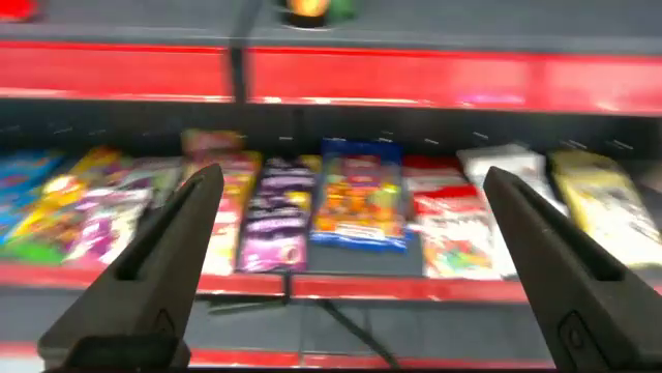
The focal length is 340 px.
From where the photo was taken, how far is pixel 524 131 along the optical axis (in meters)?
0.694

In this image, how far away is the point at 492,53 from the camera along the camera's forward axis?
238 millimetres

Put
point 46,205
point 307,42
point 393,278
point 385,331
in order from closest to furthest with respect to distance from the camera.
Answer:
point 307,42, point 393,278, point 46,205, point 385,331

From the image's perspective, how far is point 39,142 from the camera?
0.735 meters

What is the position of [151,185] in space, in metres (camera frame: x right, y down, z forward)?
(-0.354, -0.015, 0.654)

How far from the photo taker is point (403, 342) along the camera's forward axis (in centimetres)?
89.1

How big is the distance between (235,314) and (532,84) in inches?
33.86

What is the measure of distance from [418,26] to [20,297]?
1164 millimetres

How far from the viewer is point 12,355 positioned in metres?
0.834

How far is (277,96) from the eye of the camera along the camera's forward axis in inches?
9.93

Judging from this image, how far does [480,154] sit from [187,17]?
22.69 inches

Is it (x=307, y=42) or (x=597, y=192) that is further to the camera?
(x=597, y=192)

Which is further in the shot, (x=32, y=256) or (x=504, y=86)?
(x=32, y=256)

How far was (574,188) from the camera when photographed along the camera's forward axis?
25.26 inches

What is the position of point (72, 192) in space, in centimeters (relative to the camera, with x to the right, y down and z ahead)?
(-50.6, -0.3, 64.8)

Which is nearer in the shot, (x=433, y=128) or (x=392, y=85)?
(x=392, y=85)

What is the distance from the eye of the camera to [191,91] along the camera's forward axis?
25.5 centimetres

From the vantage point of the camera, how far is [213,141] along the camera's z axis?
69.9 centimetres

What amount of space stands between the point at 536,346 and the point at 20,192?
1264 mm

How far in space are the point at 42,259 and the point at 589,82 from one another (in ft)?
2.637

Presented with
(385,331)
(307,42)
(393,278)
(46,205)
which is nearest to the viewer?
(307,42)

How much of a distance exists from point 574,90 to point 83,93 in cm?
37.7

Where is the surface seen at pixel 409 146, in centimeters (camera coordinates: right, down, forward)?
(16.4, -10.0, 71.6)
